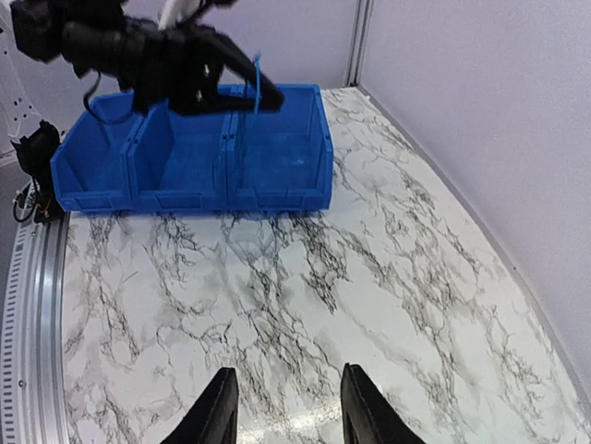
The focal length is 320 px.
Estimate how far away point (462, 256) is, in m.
0.468
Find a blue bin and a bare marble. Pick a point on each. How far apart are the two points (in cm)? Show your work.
Blue bin: at (280, 153), depth ≈ 60.0 cm
Bare marble: at (386, 282), depth ≈ 43.6 cm
Difference across the image ≈ 26.7 cm
Depth difference = 60.0 - 43.6 = 16.4 cm
Straight-line distance = √(difference across the image² + depth difference²) = √(26.7² + 16.4²) = 31.3 cm
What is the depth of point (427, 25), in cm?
51.4
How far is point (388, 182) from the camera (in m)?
0.567
